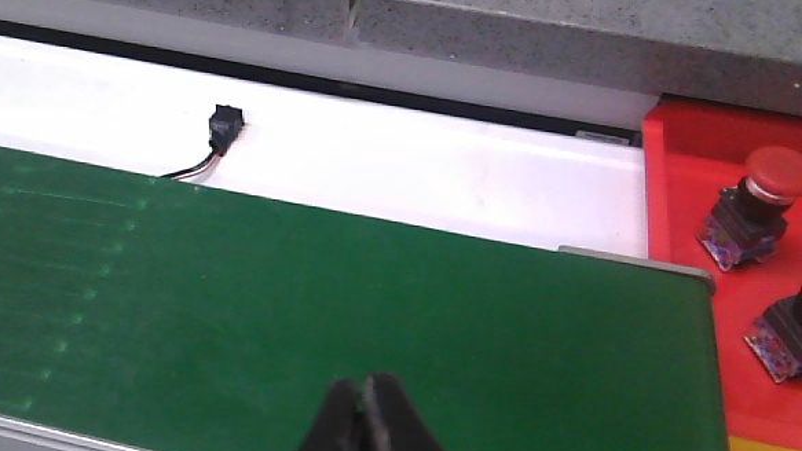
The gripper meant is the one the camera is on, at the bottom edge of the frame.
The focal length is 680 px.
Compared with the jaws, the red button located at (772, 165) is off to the right.
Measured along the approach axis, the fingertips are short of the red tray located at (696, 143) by 38cm.
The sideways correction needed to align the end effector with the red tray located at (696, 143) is 23cm to the right.
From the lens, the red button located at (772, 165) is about 38cm away.
